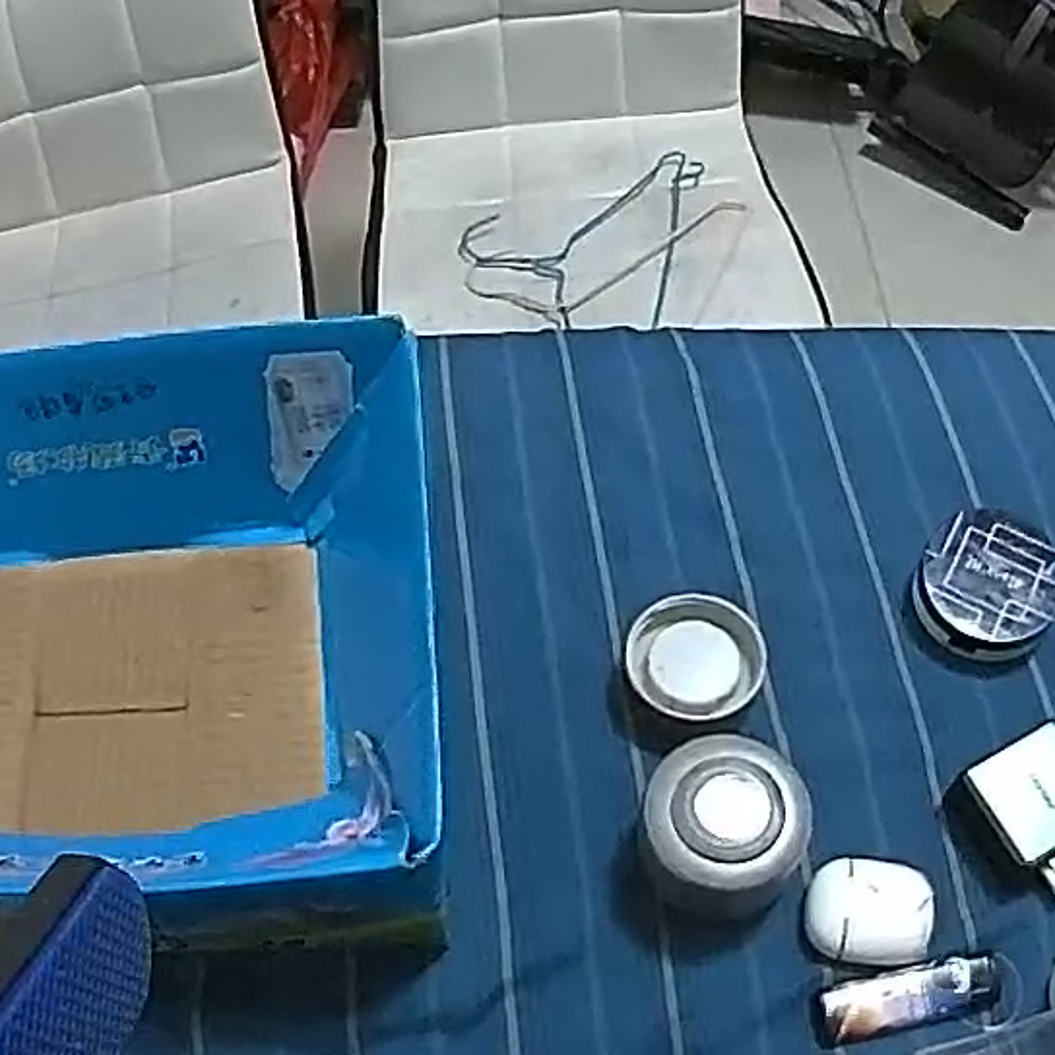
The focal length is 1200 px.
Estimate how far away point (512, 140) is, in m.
1.255
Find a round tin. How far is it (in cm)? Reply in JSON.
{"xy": [699, 660], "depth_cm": 55.0}
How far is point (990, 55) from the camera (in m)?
1.715
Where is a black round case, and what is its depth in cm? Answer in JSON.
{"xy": [984, 582], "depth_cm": 57.6}
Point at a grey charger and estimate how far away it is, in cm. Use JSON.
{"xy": [1032, 801], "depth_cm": 50.8}
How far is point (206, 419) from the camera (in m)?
0.549
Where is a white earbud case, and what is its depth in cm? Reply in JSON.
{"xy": [867, 908], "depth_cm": 48.7}
